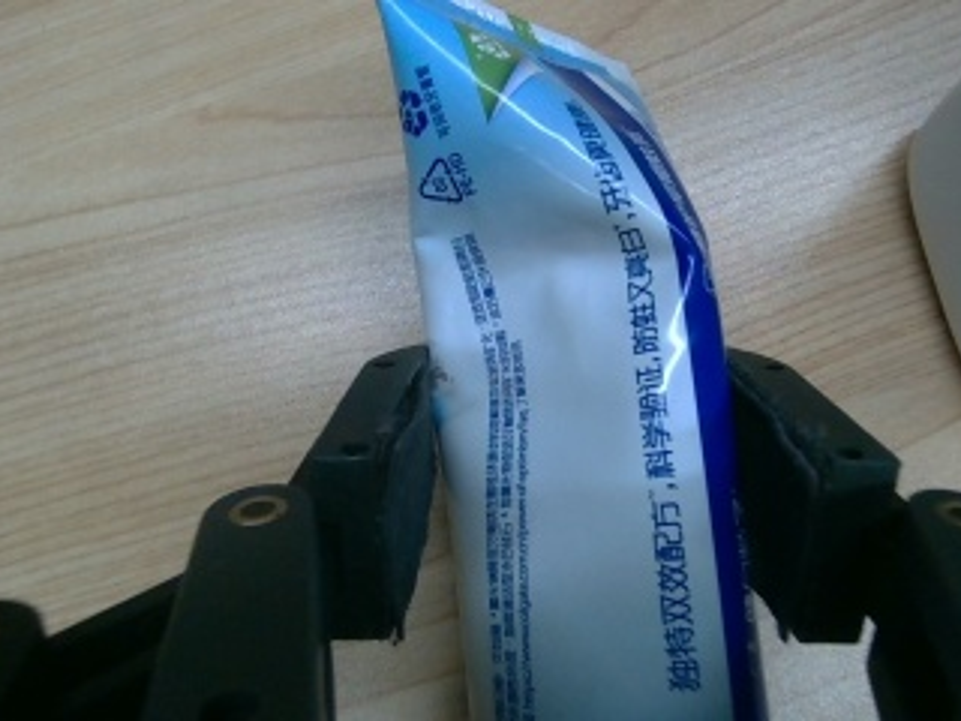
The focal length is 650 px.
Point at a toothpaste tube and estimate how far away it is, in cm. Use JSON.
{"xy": [572, 313], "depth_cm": 9.0}
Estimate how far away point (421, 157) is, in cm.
9.1
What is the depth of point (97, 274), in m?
0.13
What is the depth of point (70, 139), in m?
0.13
